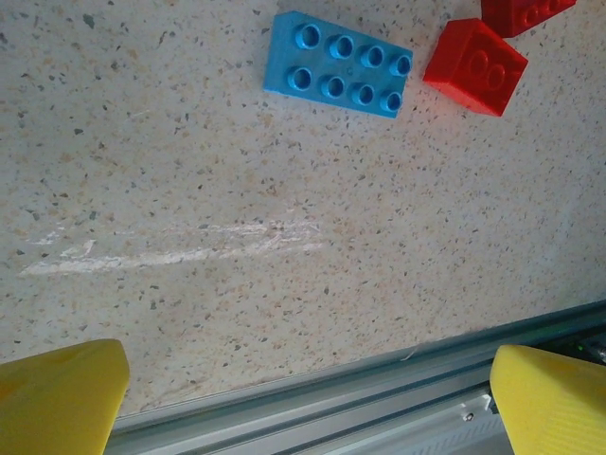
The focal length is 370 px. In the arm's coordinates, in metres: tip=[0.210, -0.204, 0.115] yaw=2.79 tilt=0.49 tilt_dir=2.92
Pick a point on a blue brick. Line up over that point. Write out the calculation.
Blue brick: pixel (339, 63)
Where the gripper would land: (209, 220)
Offset right in the picture ≈ 0.057 m
Offset up in the picture ≈ 0.070 m
Picture right, in the arm's axes = (cos(yaw), sin(yaw)) = (cos(2.79), sin(2.79)) = (-0.939, 0.344)
Picture up, in the arm's axes = (-sin(yaw), cos(yaw)) = (-0.344, -0.939)
Move = offset right × picture right + offset up × picture up = 0.057 × (-0.939, 0.344) + 0.070 × (-0.344, -0.939) = (-0.078, -0.046) m
Goal = tip + move = (0.210, -0.204) + (-0.078, -0.046) = (0.132, -0.250) m
Length of the move = √((-0.078)² + (-0.046)²) = 0.091 m
Lined up to begin with (within 0.02 m)? 0.091 ≥ 0.02, so no
